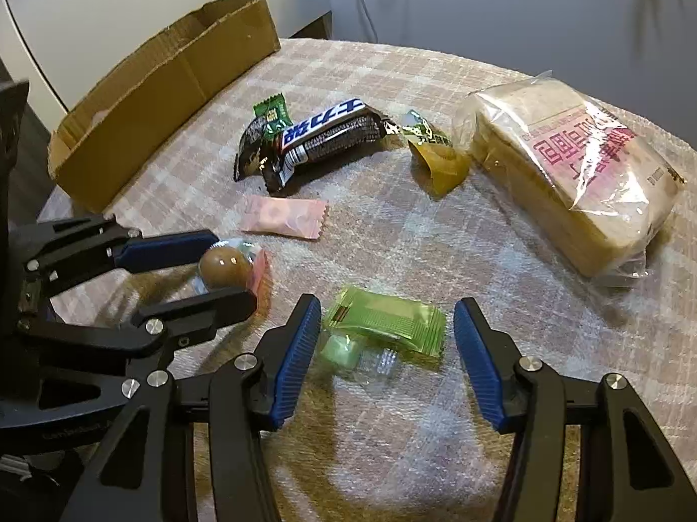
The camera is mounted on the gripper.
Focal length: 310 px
(1) Please check if the green snack packet at column 413, row 325's width goes beyond 1.8 in.
Solution: No
(2) What would the green snack packet at column 413, row 325 measure tip to tip? A rough figure will do. Reply in plain English.
Solution: The actual length of the green snack packet at column 413, row 325 is close to 2 in.
(3) Farther one, the cardboard box at column 174, row 74 or the checkered cloth? Reply in plain English.
Solution: Of the pair the cardboard box at column 174, row 74 and the checkered cloth, the one farther out is the cardboard box.
